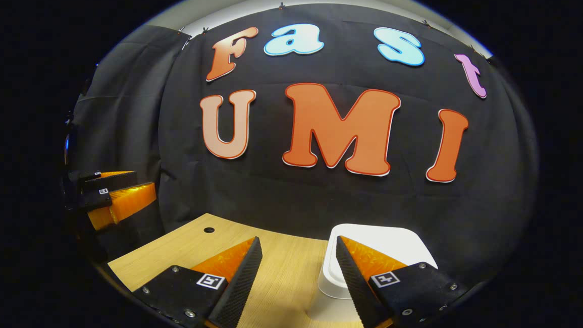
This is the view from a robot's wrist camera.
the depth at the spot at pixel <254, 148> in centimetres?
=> Maybe 54.3 cm.
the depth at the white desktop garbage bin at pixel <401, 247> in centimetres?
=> That's 23.4 cm.
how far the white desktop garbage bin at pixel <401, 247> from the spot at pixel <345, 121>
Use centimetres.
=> ~38.7 cm
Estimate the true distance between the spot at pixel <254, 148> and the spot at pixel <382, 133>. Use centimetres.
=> 41.1 cm
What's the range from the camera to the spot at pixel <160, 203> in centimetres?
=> Estimated at 57.8 cm.
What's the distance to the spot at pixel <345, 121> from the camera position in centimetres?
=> I'd estimate 42.2 cm.
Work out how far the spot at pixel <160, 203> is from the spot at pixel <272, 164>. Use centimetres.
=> I'd say 61.8 cm.
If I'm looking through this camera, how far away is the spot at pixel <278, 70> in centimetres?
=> Estimated at 44.2 cm.
